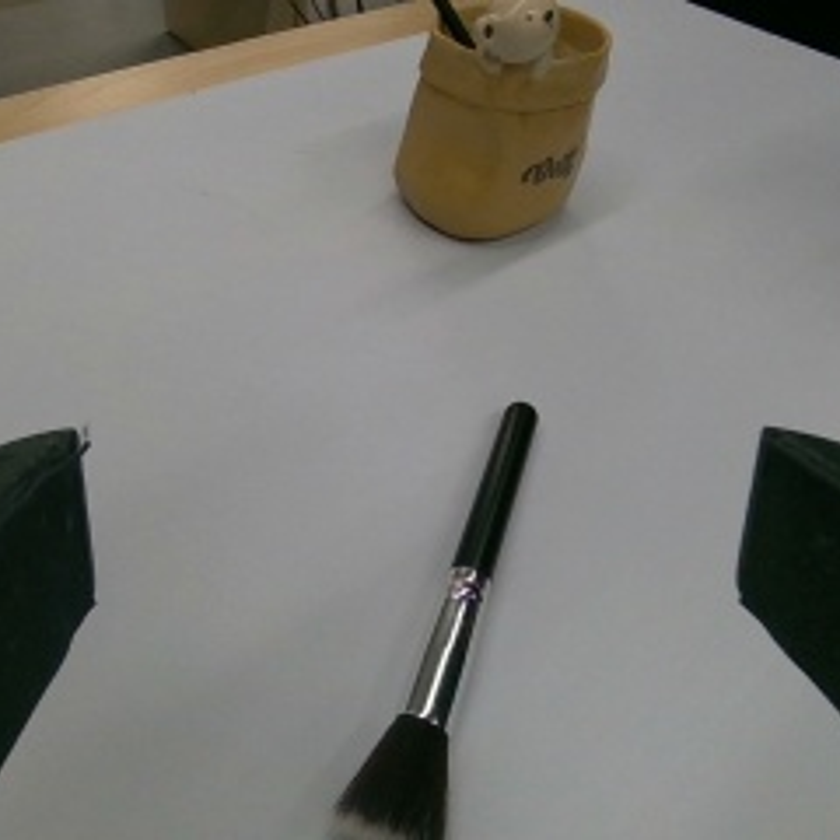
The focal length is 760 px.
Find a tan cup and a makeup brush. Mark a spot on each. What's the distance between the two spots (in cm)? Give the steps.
Tan cup: pixel (491, 148), depth ≈ 30.5 cm
Makeup brush: pixel (390, 806), depth ≈ 16.1 cm
Difference across the image ≈ 19.9 cm
Depth difference = 30.5 - 16.1 = 14.4 cm
Straight-line distance = √(difference across the image² + depth difference²) = √(19.9² + 14.4²) = 24.6 cm
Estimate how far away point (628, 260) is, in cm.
33.4
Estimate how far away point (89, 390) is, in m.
0.264
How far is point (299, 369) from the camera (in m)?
0.276
